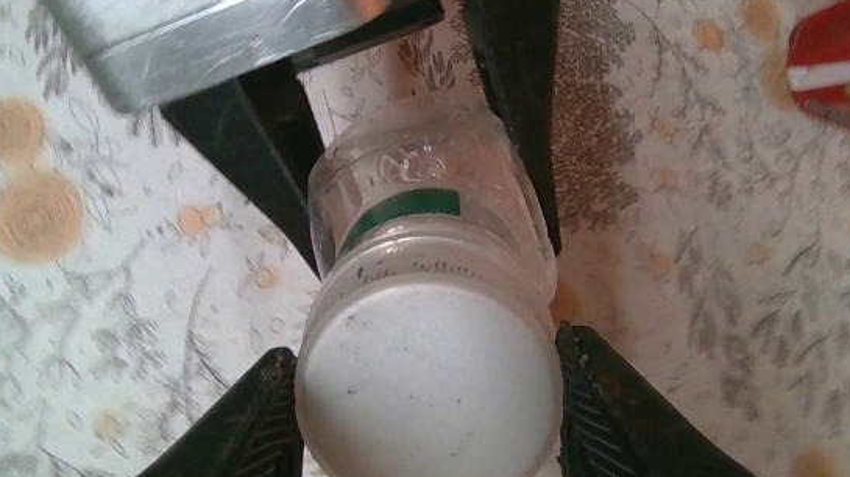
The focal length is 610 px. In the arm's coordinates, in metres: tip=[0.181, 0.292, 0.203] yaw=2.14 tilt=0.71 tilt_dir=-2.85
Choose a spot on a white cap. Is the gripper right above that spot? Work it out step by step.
White cap: at (426, 399)
Going straight down, the gripper lands at: (425, 366)
Offset right in the image ≈ -0.002 m
Offset up in the image ≈ -0.003 m
Image right, in the arm's axes = (cos(yaw), sin(yaw)) = (cos(2.14), sin(2.14)) = (-0.539, 0.842)
Image up, in the arm's axes = (-sin(yaw), cos(yaw)) = (-0.842, -0.539)
Move = offset right × image right + offset up × image up = -0.002 × (-0.539, 0.842) + (-0.003) × (-0.842, -0.539) = (0.004, 0.000) m
New position = tip + move = (0.181, 0.292) + (0.004, 0.000) = (0.185, 0.292) m
Length of the move = √(0.004² + 0.000²) = 0.004 m
Lined up (within 0.02 m)? 0.004 < 0.02, so yes
